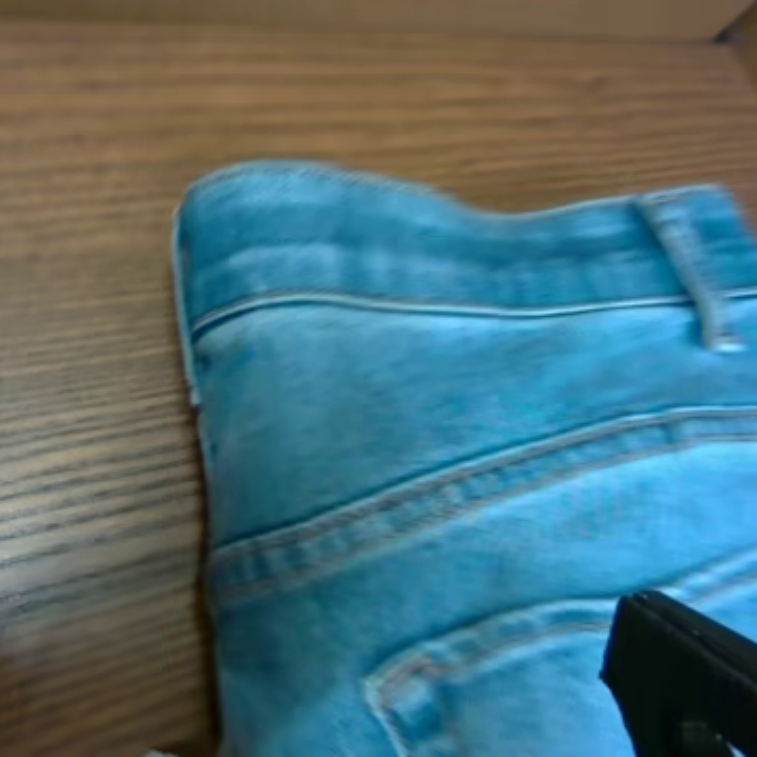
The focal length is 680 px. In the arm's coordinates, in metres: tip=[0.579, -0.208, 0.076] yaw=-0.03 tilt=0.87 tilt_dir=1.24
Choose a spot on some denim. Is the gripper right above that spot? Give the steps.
Denim: pixel (537, 421)
Going straight down, the gripper lands at: (204, 634)
Offset right in the image ≈ 0.067 m
Offset up in the image ≈ 0.046 m
Image right, in the arm's axes = (cos(yaw), sin(yaw)) = (cos(-0.03), sin(-0.03)) = (1.000, -0.030)
Image up, in the arm's axes = (-sin(yaw), cos(yaw)) = (0.030, 1.000)
Move = offset right * image right + offset up * image up = 0.067 * (1.000, -0.030) + 0.046 * (0.030, 1.000) = (0.068, 0.044) m
New position = tip + move = (0.579, -0.208) + (0.068, 0.044) = (0.647, -0.164) m
Distance to move = sqrt(0.068^2 + 0.044^2) = 0.081 m
Lined up (within 0.02 m)? 0.081 >= 0.02, so no
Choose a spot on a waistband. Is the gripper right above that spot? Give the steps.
Waistband: pixel (299, 232)
Going straight down, the gripper lands at: (204, 634)
Offset right in the image ≈ 0.010 m
Offset up in the image ≈ 0.082 m
Image right, in the arm's axes = (cos(yaw), sin(yaw)) = (cos(-0.03), sin(-0.03)) = (1.000, -0.030)
Image up, in the arm's axes = (-sin(yaw), cos(yaw)) = (0.030, 1.000)
Move = offset right * image right + offset up * image up = 0.010 * (1.000, -0.030) + 0.082 * (0.030, 1.000) = (0.012, 0.082) m
New position = tip + move = (0.579, -0.208) + (0.012, 0.082) = (0.591, -0.126) m
Distance to move = sqrt(0.012^2 + 0.082^2) = 0.083 m
Lined up (within 0.02 m)? 0.083 >= 0.02, so no
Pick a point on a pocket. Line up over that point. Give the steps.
Pocket: pixel (490, 692)
Going straight down, the gripper lands at: (204, 634)
Offset right in the image ≈ 0.056 m
Offset up in the image ≈ -0.010 m
Image right, in the arm's axes = (cos(yaw), sin(yaw)) = (cos(-0.03), sin(-0.03)) = (1.000, -0.030)
Image up, in the arm's axes = (-sin(yaw), cos(yaw)) = (0.030, 1.000)
Move = offset right * image right + offset up * image up = 0.056 * (1.000, -0.030) + (-0.010) * (0.030, 1.000) = (0.056, -0.012) m
New position = tip + move = (0.579, -0.208) + (0.056, -0.012) = (0.635, -0.220) m
Distance to move = sqrt(0.056^2 + (-0.012)^2) = 0.057 m
Lined up before the move (within 0.02 m)? 0.057 >= 0.02, so no
